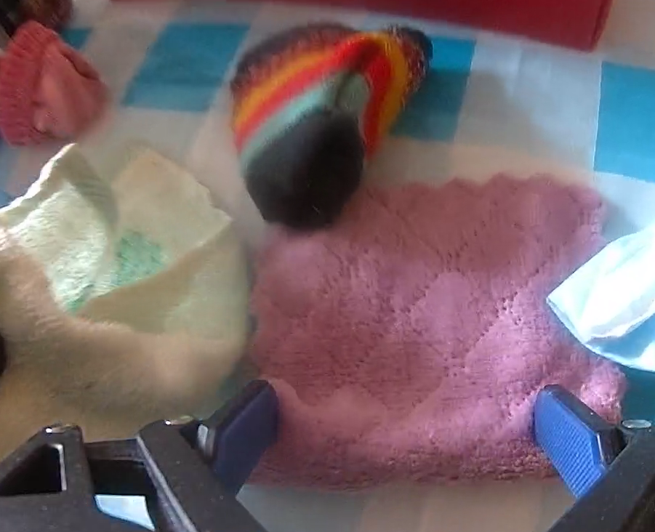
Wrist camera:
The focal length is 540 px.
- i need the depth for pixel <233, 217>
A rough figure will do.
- About 207 millimeters.
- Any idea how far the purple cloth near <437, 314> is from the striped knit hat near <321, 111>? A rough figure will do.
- That's roughly 73 millimeters.
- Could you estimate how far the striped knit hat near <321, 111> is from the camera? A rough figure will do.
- Close to 163 millimeters.
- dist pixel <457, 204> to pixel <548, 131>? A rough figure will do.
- About 49 millimeters apart.
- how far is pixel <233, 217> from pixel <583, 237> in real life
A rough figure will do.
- The distance is about 128 millimeters.
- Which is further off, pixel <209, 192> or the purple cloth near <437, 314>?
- I think pixel <209, 192>.
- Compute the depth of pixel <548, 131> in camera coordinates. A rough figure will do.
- Estimated at 189 millimeters.
